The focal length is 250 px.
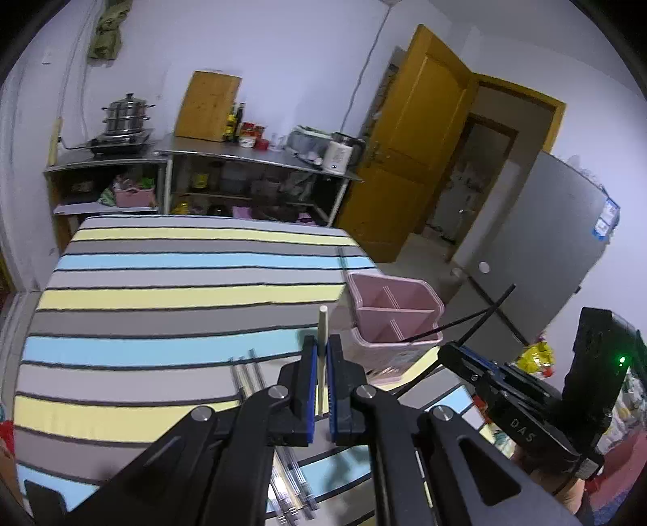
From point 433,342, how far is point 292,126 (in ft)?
5.316

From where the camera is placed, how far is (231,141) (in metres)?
1.302

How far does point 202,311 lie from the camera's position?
1.169 feet

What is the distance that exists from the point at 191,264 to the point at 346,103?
1.658 metres

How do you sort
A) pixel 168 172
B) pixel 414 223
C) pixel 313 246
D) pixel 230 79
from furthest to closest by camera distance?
pixel 414 223
pixel 230 79
pixel 168 172
pixel 313 246

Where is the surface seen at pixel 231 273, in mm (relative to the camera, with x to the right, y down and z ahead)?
(-166, -8, 447)

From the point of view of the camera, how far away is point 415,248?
2888 mm

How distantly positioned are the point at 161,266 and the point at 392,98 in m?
1.548

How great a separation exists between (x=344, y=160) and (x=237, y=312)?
3.914 feet

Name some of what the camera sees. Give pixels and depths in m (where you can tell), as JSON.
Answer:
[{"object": "pale wooden chopstick", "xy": [322, 336], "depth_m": 0.113}, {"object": "pot", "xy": [125, 117]}]

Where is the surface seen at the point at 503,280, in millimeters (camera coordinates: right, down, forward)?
(852, 13, 931)

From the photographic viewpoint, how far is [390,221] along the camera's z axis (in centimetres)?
193.0

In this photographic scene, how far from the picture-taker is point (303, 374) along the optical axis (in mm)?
88

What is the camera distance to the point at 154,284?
356mm

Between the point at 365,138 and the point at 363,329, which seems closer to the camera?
the point at 363,329

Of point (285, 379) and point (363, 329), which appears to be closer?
point (285, 379)

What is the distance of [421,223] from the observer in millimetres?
3258

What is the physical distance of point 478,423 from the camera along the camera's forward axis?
1.109 feet
